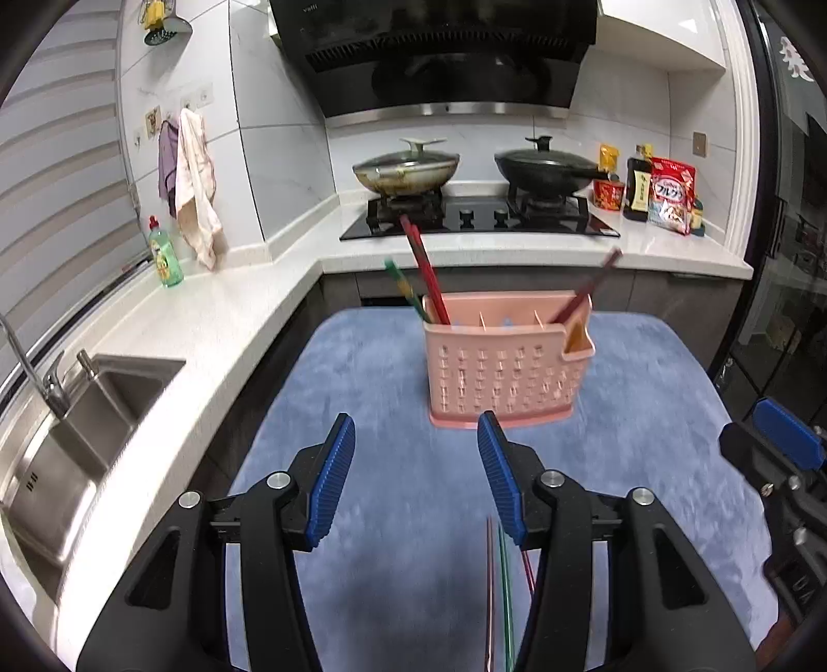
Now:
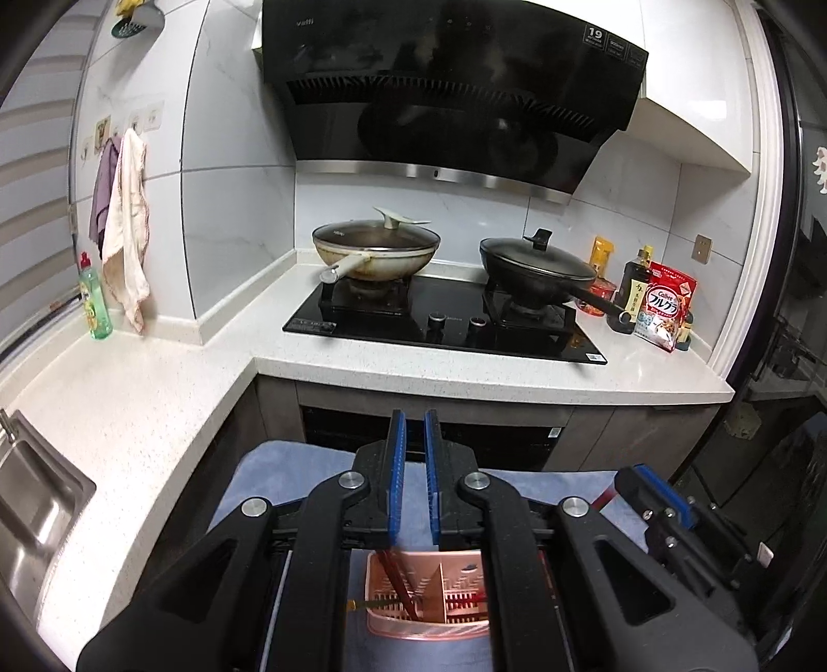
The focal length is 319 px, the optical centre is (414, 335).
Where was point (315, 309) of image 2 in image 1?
[363, 225]
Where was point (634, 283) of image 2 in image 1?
[637, 174]
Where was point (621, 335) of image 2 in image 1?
[636, 223]
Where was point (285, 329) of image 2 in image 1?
[341, 238]
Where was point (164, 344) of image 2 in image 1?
[236, 270]
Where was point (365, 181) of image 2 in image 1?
[387, 125]
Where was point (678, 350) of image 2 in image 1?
[693, 235]
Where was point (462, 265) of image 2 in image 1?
[486, 182]
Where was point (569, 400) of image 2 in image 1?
[589, 262]
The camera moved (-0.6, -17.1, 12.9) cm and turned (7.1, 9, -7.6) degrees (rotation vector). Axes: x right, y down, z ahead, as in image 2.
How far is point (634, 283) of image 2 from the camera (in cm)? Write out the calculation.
Same point in image 1: (637, 174)
Lens distortion: too large to triangulate
Estimated depth ≈ 77.2 cm
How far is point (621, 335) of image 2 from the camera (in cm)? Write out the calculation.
Same point in image 1: (636, 223)
Lens distortion: too large to triangulate
Estimated depth ≈ 84.0 cm
